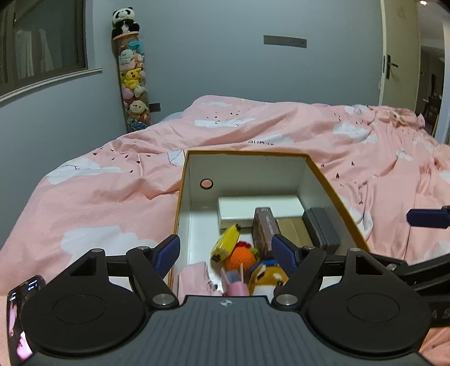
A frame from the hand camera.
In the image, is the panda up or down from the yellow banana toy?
Up

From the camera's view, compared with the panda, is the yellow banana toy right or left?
Right

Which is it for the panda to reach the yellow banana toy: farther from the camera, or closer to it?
Closer

